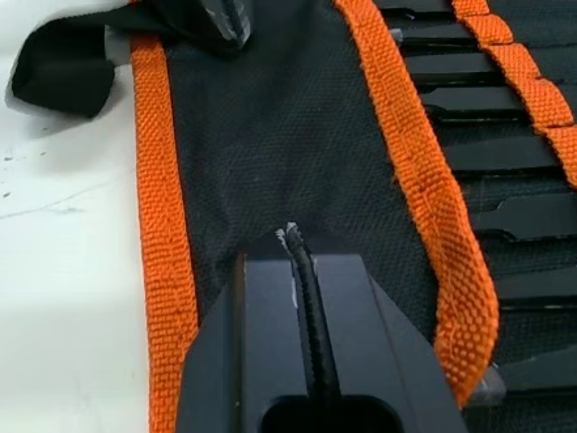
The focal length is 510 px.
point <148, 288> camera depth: 9.8 cm
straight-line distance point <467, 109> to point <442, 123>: 0.7 cm
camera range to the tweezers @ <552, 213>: 11.3 cm
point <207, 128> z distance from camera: 12.0 cm
